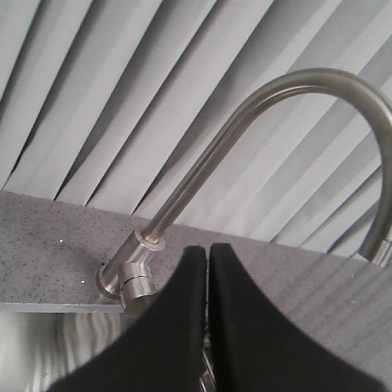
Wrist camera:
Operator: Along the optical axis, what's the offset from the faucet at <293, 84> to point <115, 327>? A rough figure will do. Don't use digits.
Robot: seventeen centimetres
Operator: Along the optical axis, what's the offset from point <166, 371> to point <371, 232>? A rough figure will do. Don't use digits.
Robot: twenty-four centimetres
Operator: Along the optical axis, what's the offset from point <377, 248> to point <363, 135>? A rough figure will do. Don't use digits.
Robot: forty-four centimetres
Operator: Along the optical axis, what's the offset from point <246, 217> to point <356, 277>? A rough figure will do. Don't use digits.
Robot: twenty-three centimetres
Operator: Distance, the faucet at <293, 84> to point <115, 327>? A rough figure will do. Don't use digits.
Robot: thirty-eight centimetres
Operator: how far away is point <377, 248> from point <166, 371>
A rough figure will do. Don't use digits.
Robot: twenty-seven centimetres
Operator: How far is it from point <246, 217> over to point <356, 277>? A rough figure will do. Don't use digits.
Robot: forty-two centimetres
